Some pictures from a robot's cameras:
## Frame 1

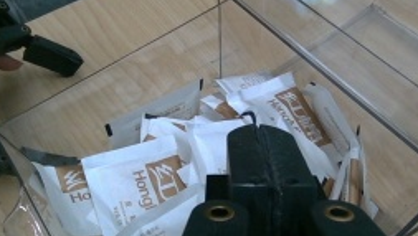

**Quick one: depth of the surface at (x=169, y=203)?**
roughly 164 millimeters

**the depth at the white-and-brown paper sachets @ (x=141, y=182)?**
roughly 183 millimeters

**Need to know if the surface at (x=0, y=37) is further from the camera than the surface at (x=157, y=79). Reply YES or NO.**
YES

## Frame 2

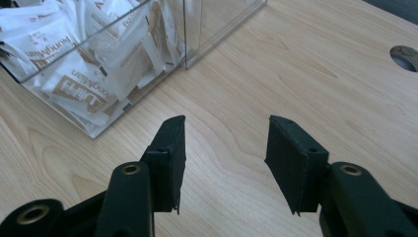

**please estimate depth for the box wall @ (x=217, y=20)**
roughly 274 millimeters

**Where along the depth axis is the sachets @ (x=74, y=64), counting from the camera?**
roughly 172 millimeters

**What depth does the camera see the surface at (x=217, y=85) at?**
roughly 252 millimeters

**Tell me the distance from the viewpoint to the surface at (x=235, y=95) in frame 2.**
roughly 247 millimeters

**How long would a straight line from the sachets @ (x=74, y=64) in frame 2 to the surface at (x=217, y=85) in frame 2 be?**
roughly 143 millimeters

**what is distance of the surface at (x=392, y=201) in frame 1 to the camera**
roughly 229 millimeters

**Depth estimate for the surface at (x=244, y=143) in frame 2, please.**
roughly 219 millimeters

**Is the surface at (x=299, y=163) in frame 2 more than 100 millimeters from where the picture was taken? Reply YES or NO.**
NO

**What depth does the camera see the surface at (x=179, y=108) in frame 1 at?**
roughly 232 millimeters

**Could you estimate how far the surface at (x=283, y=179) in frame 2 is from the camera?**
roughly 87 millimeters

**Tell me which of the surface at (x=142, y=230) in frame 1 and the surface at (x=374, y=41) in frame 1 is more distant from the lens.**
the surface at (x=374, y=41) in frame 1

